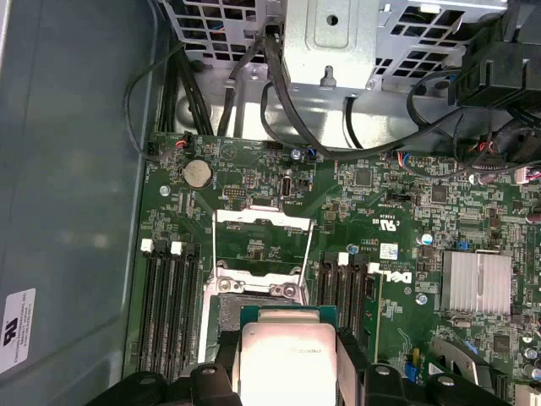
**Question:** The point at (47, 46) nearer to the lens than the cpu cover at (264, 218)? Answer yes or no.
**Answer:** Yes.

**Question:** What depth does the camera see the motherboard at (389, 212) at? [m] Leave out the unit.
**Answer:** 0.249

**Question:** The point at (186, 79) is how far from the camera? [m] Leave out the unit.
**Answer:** 0.263

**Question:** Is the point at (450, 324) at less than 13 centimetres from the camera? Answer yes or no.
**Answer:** No.

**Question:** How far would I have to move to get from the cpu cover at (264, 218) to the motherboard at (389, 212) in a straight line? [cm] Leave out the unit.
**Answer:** 9.3

